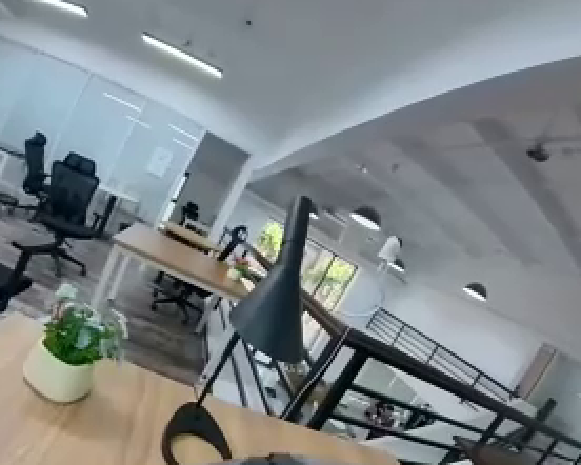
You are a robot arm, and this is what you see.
[request] Which would the camera see as farther away: pixel <99, 333> or pixel <57, 434>?
[reply] Pixel <99, 333>.
[request] Which would the camera see as farther away: pixel <55, 371> or pixel <165, 66>?
[reply] Pixel <165, 66>.
[request] Which would the camera see as farther away: pixel <68, 186> or pixel <135, 177>?
[reply] Pixel <135, 177>.
[request] How far does pixel <167, 93> lie from the point of view of this shot?
[reply] 4.97 m.
